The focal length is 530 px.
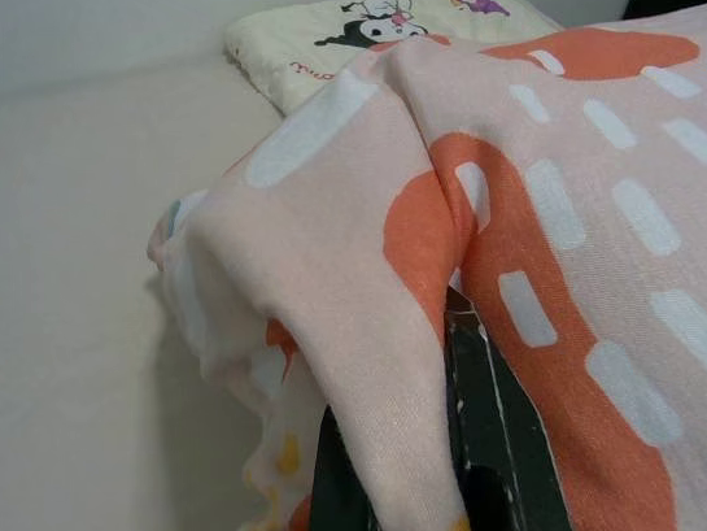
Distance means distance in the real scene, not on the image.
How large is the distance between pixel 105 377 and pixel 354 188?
43.2 centimetres

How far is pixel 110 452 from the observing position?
0.42 metres

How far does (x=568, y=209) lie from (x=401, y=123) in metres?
0.04

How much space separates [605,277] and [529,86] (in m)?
0.05

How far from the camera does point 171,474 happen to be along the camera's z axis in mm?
412

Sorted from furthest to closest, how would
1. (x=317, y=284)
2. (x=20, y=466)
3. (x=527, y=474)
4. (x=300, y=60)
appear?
(x=300, y=60) > (x=20, y=466) > (x=317, y=284) > (x=527, y=474)

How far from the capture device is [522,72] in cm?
12.6

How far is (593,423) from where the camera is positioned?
0.271 ft

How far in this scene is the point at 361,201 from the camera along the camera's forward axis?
104 millimetres

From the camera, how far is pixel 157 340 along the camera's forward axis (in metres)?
0.49

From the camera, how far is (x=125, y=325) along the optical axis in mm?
499

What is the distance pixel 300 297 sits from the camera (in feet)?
0.28

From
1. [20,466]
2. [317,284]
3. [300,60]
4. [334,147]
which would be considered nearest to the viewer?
[317,284]

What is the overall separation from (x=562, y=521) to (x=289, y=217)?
6.9cm

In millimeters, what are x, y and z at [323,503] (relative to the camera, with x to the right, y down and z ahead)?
(-4, 28, 63)

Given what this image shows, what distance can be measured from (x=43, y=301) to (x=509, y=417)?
0.55m

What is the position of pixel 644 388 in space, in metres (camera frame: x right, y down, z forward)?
(0.047, 0.020, 0.084)

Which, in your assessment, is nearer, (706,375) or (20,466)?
(706,375)

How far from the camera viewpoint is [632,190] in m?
0.10

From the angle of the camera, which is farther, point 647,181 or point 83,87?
point 83,87

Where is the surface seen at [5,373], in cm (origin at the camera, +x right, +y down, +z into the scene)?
(-30.1, 9.3, 47.2)

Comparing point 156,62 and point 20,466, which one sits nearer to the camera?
point 20,466

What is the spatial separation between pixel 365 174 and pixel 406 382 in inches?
2.00
